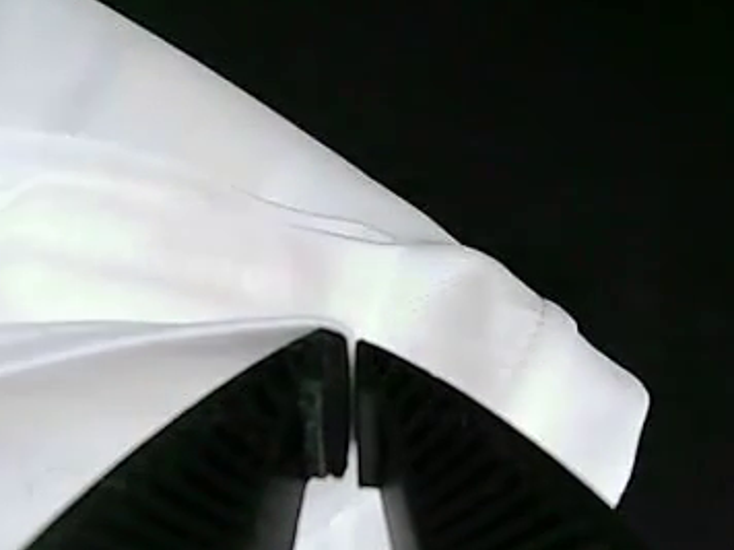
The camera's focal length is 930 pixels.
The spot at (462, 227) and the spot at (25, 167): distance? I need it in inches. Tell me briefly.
About 3.3 in, straight-line.
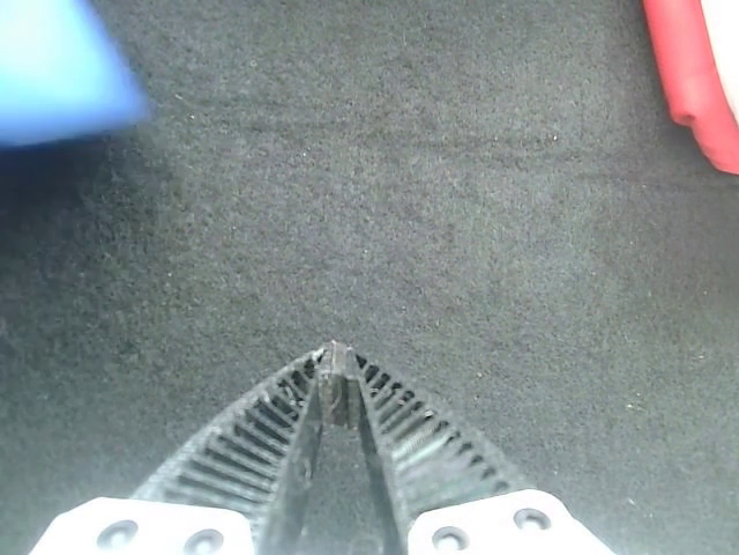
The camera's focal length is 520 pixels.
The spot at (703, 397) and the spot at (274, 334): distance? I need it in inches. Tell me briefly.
About 5.0 in, straight-line.
